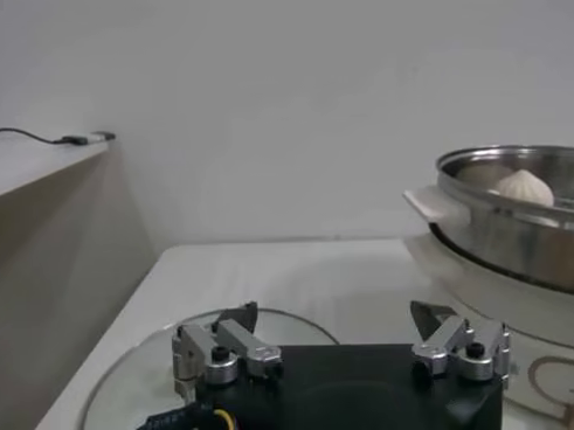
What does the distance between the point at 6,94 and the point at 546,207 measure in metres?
0.842

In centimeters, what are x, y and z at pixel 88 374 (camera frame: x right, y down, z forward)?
(-23.0, 18.5, 45.9)

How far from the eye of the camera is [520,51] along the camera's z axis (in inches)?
25.26

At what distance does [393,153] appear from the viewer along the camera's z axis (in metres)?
0.716

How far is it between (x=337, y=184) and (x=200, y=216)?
0.911 ft

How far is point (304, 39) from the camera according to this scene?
654 mm

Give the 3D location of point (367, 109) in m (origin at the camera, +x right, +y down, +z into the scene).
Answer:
(0.147, -0.191, 0.689)

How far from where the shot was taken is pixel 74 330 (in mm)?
874

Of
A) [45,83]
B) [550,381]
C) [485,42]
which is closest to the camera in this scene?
[550,381]

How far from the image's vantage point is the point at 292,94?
2.253ft

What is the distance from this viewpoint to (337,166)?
0.729 metres

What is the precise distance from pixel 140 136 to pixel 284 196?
28.7 cm

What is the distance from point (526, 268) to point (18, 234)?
88.3 cm

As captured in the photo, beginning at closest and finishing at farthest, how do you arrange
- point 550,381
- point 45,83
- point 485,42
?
1. point 550,381
2. point 485,42
3. point 45,83

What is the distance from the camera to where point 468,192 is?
353mm

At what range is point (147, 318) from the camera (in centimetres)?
55.5

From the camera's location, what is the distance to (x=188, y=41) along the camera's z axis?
2.181 feet

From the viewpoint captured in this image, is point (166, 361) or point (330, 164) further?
point (330, 164)

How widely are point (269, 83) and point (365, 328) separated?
443mm

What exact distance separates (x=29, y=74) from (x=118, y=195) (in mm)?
249

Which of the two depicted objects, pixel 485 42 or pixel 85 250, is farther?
pixel 85 250

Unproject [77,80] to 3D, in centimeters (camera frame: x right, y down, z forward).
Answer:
(-36.4, -23.5, 69.7)

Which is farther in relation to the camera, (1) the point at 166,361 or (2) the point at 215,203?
(2) the point at 215,203
